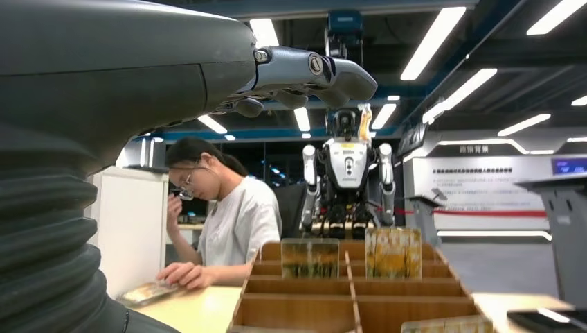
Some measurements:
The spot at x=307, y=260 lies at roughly 0.302 meters from the camera.
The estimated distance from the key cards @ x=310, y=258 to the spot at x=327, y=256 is 0.018 meters.
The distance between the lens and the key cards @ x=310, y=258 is 0.302 meters.
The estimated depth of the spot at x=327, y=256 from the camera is 0.303 meters.
